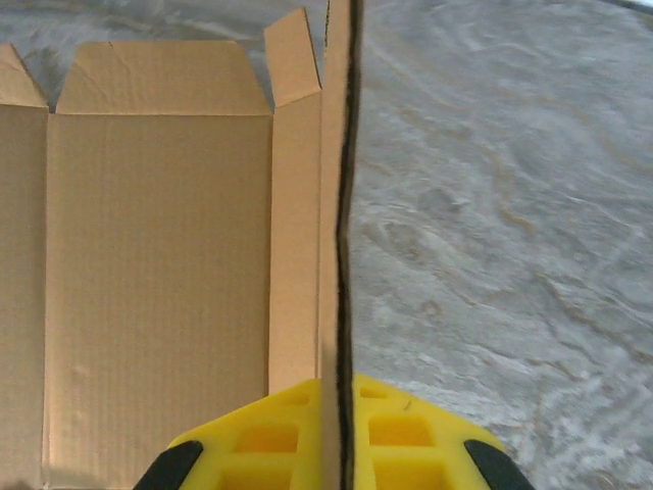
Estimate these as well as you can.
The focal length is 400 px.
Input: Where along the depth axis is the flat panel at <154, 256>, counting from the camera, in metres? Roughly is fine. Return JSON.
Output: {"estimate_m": 0.27}
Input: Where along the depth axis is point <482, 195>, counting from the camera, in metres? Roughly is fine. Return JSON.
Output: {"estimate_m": 0.30}
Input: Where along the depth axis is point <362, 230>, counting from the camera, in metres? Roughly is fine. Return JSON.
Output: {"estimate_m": 0.29}
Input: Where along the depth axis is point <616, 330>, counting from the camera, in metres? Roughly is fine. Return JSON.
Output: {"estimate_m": 0.29}
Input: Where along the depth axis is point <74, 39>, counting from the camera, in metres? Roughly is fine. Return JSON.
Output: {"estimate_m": 0.30}
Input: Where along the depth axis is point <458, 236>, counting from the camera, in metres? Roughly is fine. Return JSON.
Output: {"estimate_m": 0.29}
